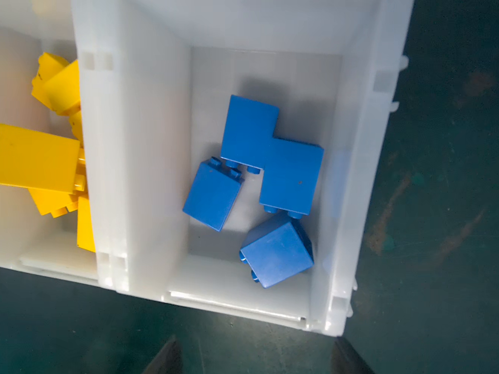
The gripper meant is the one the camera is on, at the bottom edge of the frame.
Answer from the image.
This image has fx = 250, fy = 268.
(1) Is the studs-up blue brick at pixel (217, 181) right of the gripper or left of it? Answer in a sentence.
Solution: With the gripper as reference, the studs-up blue brick at pixel (217, 181) sits to the left.
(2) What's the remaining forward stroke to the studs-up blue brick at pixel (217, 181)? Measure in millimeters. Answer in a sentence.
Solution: Moving straight along its axis, the tool tip reaches the level of the studs-up blue brick at pixel (217, 181) after 105 mm.
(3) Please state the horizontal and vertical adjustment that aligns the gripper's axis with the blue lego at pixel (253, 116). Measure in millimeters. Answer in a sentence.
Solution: In the gripper's own frame, pointing the fingers straight at the blue lego at pixel (253, 116) calls for a shift of 4 mm right and 65 mm up.
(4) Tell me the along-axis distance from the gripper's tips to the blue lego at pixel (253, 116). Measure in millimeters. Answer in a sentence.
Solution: Only counting the approach direction, the blue lego at pixel (253, 116) is forward of the fingertip plane by 107 mm.
